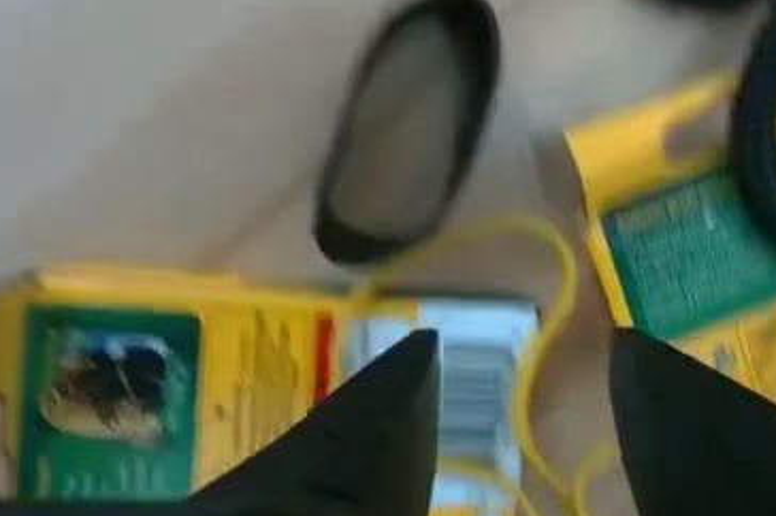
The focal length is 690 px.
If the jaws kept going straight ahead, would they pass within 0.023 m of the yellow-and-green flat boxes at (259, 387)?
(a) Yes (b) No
b
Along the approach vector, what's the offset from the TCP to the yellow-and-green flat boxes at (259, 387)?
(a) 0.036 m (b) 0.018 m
b
